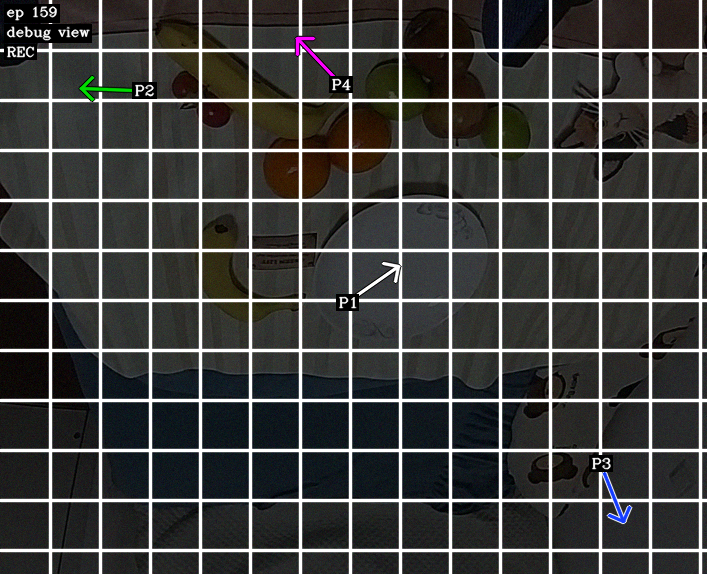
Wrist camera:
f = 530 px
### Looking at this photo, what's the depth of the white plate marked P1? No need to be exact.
24 inches

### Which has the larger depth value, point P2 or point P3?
Point P3

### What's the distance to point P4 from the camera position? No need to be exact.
16 inches

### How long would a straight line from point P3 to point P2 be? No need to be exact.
70 inches

